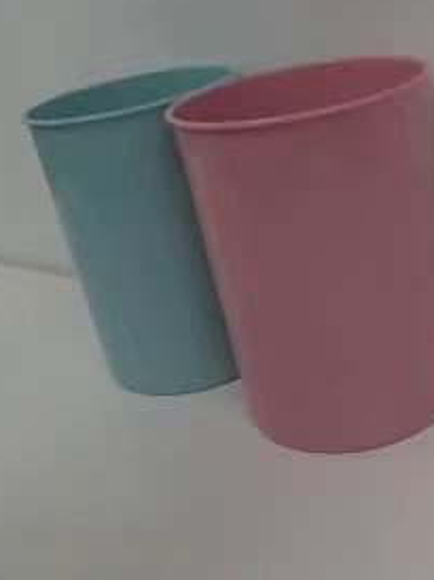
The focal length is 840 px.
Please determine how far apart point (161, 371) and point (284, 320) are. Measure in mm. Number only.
169
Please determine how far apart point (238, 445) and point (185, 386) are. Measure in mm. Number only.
94
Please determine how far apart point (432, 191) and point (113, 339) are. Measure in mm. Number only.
276
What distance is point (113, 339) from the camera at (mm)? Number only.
650
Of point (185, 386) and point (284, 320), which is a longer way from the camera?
point (185, 386)
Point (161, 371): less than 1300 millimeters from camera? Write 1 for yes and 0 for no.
1
